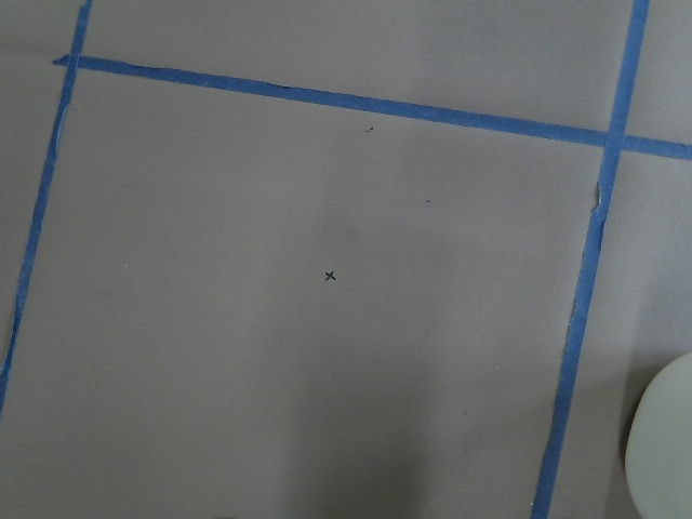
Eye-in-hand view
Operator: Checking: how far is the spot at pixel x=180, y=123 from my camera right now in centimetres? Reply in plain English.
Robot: Measured from the camera, the spot at pixel x=180, y=123 is 37.6cm away.
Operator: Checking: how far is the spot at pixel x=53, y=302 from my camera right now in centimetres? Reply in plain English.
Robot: Measured from the camera, the spot at pixel x=53, y=302 is 38.6cm away.
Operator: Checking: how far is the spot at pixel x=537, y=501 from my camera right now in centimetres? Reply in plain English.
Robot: Measured from the camera, the spot at pixel x=537, y=501 is 32.4cm away.
